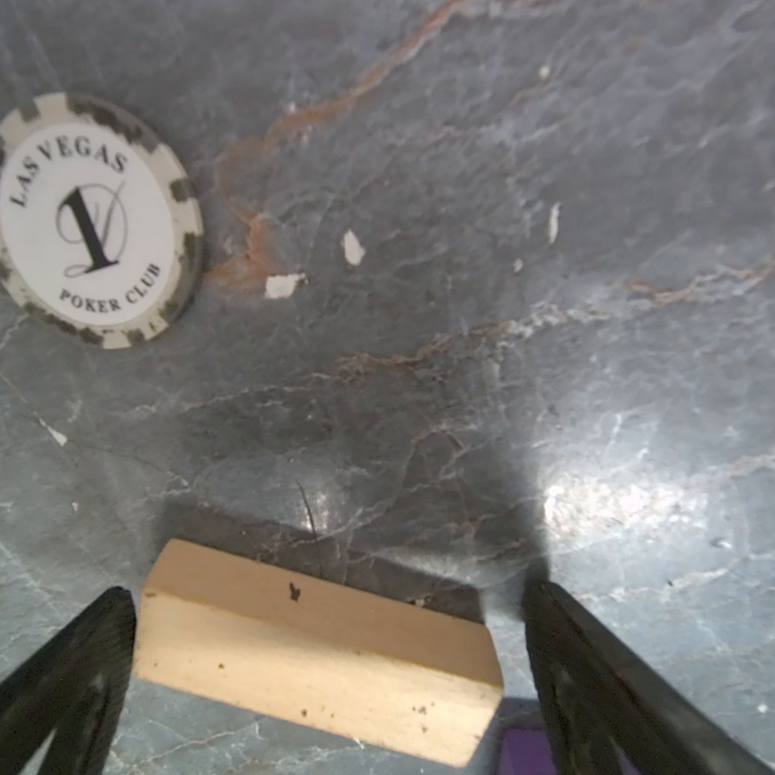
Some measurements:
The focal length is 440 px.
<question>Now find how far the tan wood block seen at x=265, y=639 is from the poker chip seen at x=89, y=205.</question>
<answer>Approximately 3.3 in.</answer>
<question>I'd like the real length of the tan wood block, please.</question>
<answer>Roughly 2.9 in at its longest.</answer>
